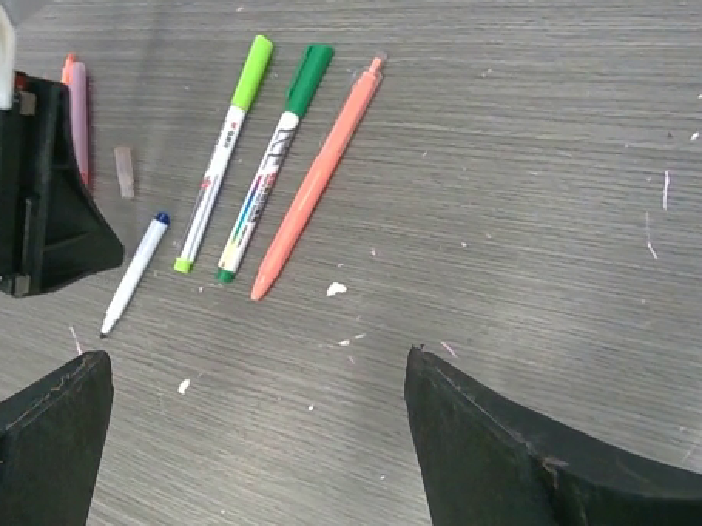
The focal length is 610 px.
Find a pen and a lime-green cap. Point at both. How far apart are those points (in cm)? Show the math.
Pen: at (354, 108), depth ~ 31.6 cm
Lime-green cap: at (261, 50), depth ~ 34.1 cm
Difference in the image plane ~ 6.3 cm
Depth difference = 34.1 - 31.6 = 2.5 cm
Distance = sqrt(difference in the image plane**2 + depth difference**2) = sqrt(6.3**2 + 2.5**2) = 6.8 cm
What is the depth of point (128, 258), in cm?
38.1
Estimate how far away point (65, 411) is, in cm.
11.7
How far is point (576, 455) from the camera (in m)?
0.081
